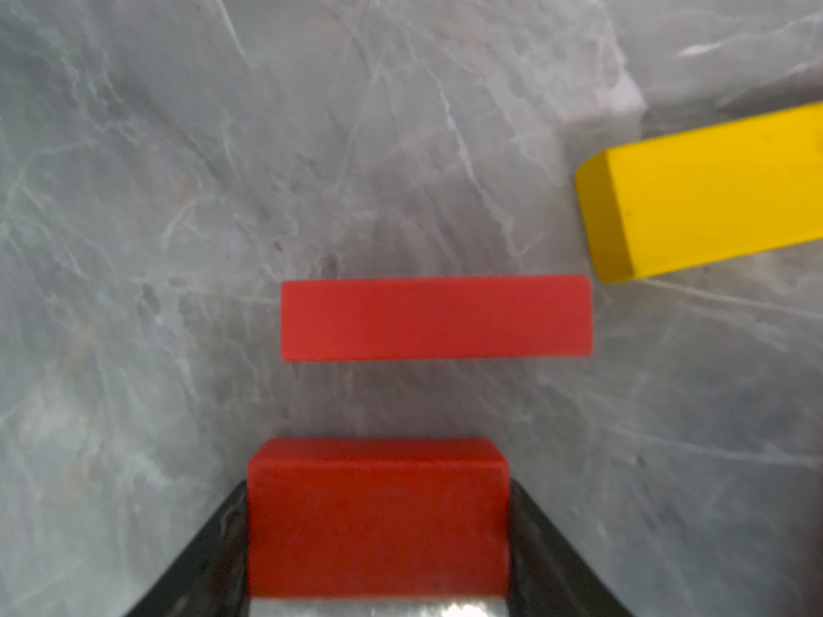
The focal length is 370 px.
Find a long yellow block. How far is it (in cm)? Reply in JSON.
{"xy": [757, 184], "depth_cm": 8.6}
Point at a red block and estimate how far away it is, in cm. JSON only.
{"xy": [378, 519], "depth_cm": 8.2}
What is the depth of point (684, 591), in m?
0.096
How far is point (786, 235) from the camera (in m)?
0.086
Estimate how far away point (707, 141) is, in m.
0.087
